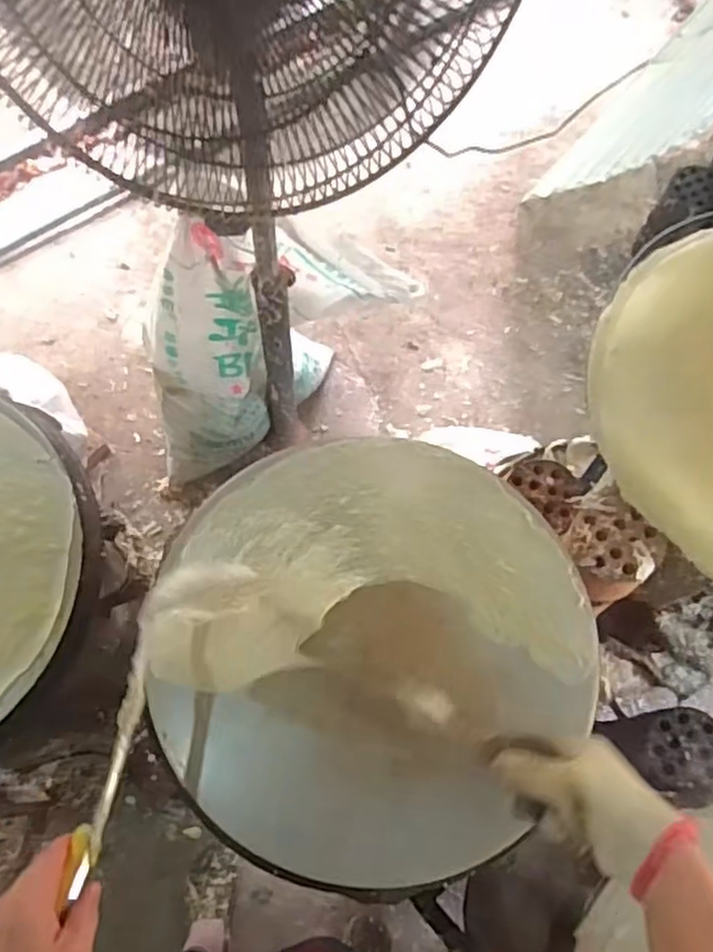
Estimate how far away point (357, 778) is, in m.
0.57
